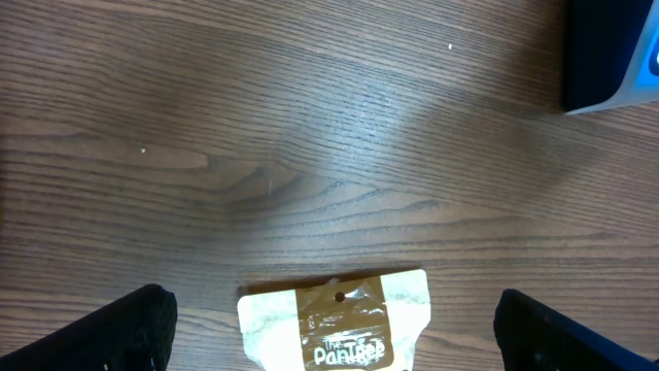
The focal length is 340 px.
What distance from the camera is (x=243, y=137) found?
246mm

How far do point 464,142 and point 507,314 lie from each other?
20.9 centimetres

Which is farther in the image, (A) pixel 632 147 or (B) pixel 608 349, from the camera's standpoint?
(A) pixel 632 147

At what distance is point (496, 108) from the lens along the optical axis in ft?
0.90

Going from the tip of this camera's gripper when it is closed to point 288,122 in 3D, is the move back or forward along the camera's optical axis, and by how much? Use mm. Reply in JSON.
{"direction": "forward", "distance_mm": 154}

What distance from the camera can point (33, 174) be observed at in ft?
0.75

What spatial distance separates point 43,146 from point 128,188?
59 millimetres

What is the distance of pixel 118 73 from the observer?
224mm

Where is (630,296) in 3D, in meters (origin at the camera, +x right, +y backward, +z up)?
(0.306, -0.339, -0.112)

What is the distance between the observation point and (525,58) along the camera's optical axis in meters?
0.27

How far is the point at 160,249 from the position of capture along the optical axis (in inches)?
9.90

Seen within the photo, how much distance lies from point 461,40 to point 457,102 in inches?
1.85

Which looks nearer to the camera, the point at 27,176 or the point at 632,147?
the point at 27,176

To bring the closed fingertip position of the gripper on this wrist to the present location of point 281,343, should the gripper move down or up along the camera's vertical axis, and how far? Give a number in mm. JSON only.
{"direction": "down", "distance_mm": 92}

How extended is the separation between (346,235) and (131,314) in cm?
20.5

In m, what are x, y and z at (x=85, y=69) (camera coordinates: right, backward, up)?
(-0.164, -0.221, 0.078)

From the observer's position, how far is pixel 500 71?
0.883 feet

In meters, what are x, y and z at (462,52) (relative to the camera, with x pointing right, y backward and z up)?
(0.103, -0.261, 0.106)

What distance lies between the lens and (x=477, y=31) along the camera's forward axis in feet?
0.85

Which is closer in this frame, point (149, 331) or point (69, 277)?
point (149, 331)

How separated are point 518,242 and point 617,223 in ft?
0.35

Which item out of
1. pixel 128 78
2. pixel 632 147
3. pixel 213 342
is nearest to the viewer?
pixel 128 78

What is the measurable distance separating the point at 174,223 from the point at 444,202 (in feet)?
0.71

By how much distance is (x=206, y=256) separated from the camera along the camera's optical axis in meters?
0.26

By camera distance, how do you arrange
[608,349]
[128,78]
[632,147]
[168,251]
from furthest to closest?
[632,147], [168,251], [128,78], [608,349]

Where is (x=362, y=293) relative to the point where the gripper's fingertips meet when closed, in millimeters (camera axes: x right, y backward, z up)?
(28, -185, -56)

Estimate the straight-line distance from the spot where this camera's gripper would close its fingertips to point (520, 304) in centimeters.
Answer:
5.0
